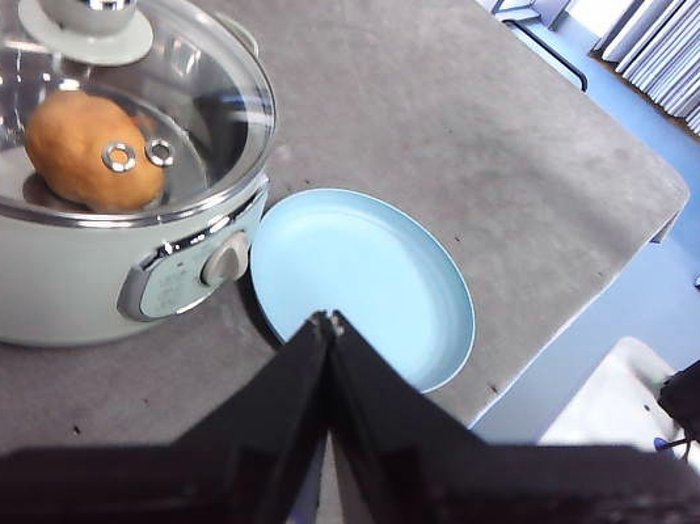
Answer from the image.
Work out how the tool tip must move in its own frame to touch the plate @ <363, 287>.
In the end effector's own frame, reaching the plate @ <363, 287> takes a move of 3.1 cm to the right, 16.6 cm down and 33.4 cm forward.

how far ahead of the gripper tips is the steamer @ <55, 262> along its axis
Looks like 15.7 cm.

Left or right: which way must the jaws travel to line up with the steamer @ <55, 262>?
Left, I think.

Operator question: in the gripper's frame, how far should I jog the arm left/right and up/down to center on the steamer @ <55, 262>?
Go 13.6 cm to the left and 5.8 cm down.

